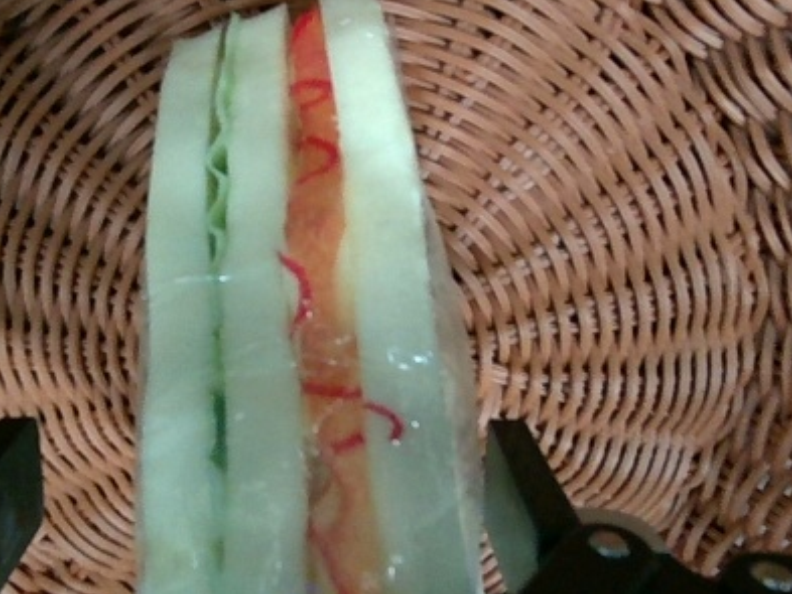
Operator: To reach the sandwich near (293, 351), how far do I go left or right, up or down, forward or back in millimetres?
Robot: 6 right / 31 up / 32 back
